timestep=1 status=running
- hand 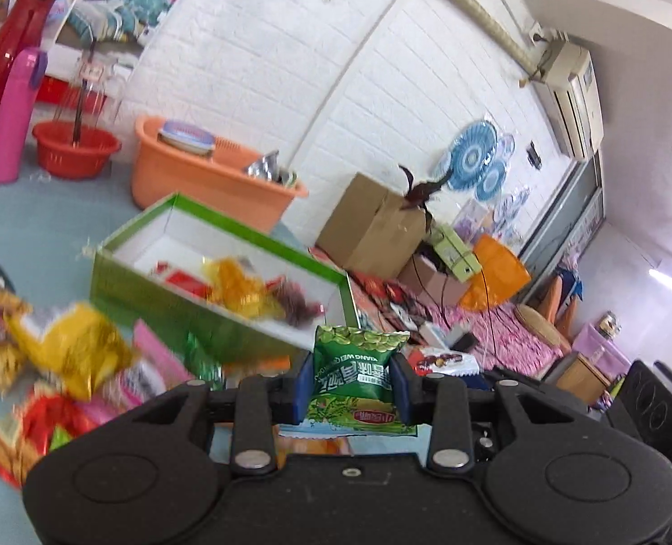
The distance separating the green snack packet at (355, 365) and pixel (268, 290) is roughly 272 mm.
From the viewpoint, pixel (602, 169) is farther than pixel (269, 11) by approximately 1344 mm.
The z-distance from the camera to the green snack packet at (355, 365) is 132 mm.
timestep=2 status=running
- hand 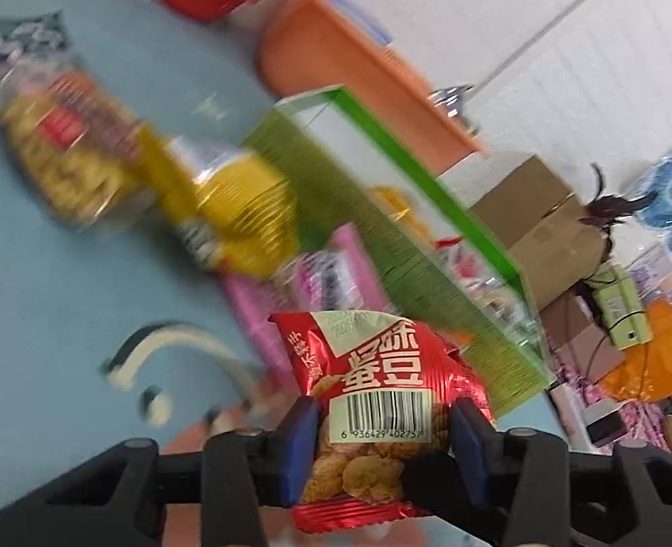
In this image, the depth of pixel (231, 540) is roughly 64 mm.
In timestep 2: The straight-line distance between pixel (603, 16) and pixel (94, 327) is 938 mm.
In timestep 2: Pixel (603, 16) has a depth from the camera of 739 mm.
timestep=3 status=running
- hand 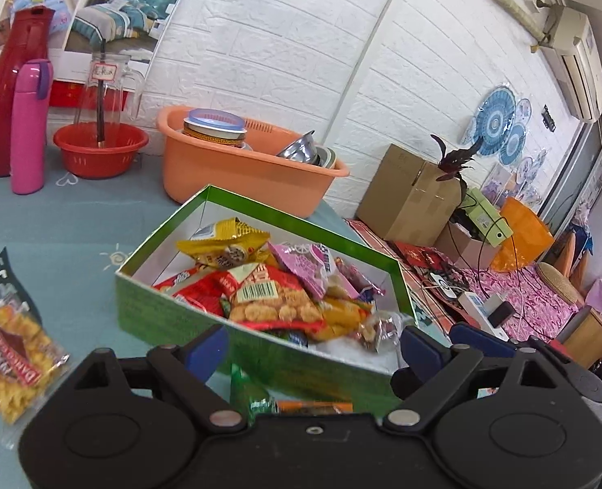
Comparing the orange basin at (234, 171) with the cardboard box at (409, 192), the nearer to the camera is the orange basin.
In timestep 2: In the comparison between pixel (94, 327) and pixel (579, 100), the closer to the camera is pixel (94, 327).
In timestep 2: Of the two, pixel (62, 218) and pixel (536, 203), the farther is pixel (536, 203).
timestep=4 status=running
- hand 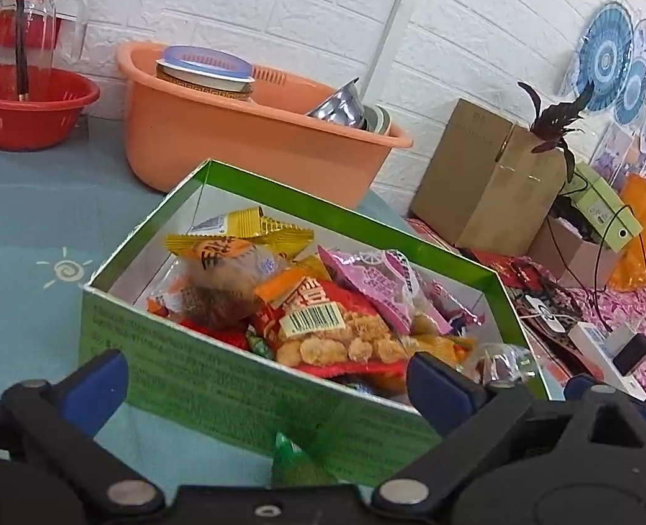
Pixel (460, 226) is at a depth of 809 mm.
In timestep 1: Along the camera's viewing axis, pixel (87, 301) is 262 mm out.
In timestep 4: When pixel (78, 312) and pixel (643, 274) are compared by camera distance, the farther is pixel (643, 274).
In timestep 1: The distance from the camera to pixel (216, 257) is 454 mm.
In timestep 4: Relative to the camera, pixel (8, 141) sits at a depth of 379 mm.
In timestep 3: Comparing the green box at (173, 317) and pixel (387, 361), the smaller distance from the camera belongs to the green box at (173, 317).
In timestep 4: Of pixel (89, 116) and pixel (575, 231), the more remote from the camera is pixel (575, 231).
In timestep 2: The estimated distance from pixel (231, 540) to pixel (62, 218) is 192 mm.
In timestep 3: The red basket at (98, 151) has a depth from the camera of 363 mm.
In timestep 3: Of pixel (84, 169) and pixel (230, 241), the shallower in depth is pixel (230, 241).
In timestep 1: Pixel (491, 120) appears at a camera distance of 1075 mm.
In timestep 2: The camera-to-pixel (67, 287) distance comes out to 187 mm.
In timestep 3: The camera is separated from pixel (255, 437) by 53 mm.
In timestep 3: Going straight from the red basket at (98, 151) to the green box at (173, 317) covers 326 mm.
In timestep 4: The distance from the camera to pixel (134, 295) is 281 mm.
